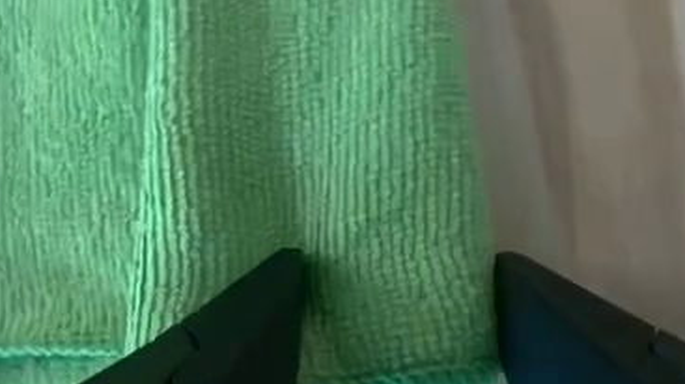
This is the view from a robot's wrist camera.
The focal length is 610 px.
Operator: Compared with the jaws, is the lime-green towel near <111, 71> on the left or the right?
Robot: Left
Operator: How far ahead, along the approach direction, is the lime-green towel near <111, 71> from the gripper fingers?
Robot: 30 millimetres
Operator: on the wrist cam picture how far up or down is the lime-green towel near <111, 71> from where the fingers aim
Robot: Up by 33 millimetres
